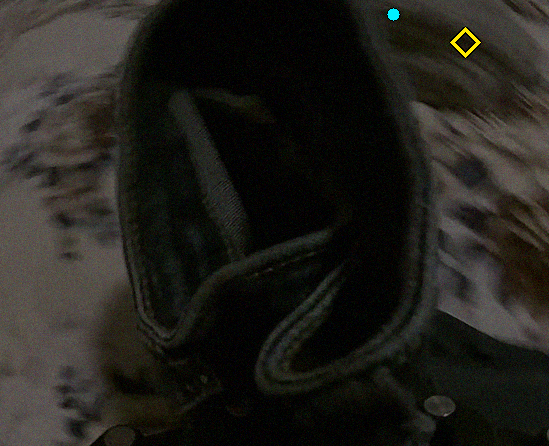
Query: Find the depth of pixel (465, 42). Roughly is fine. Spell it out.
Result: thirteen inches
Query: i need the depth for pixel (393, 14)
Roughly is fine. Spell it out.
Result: thirteen inches
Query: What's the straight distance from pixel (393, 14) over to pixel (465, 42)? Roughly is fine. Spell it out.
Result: three inches
